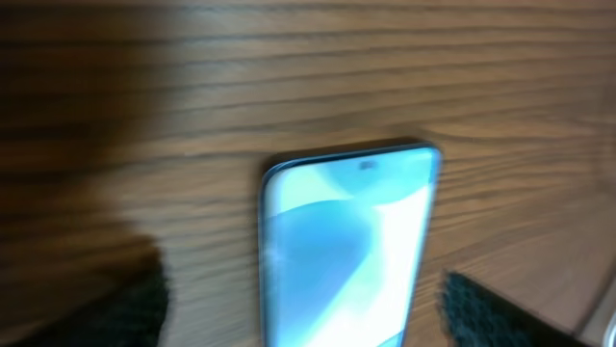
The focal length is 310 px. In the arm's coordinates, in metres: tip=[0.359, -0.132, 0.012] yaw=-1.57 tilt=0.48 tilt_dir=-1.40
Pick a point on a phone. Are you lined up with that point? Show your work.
Phone: pixel (345, 201)
Spot straight below the gripper: (286, 258)
Gap right in the picture ~ 0.022 m
Gap up in the picture ~ 0.017 m
Picture right, in the arm's axes = (cos(yaw), sin(yaw)) = (cos(-1.57), sin(-1.57)) = (0.001, -1.000)
Picture up, in the arm's axes = (-sin(yaw), cos(yaw)) = (1.000, 0.001)
Move = gap right * picture right + gap up * picture up = 0.022 * (0.001, -1.000) + 0.017 * (1.000, 0.001) = (0.017, -0.022) m
New position = tip + move = (0.359, -0.132) + (0.017, -0.022) = (0.376, -0.154) m
Distance to move = sqrt(0.017**2 + (-0.022)**2) = 0.028 m
Lined up (within 0.02 m)? 0.028 >= 0.02, so no
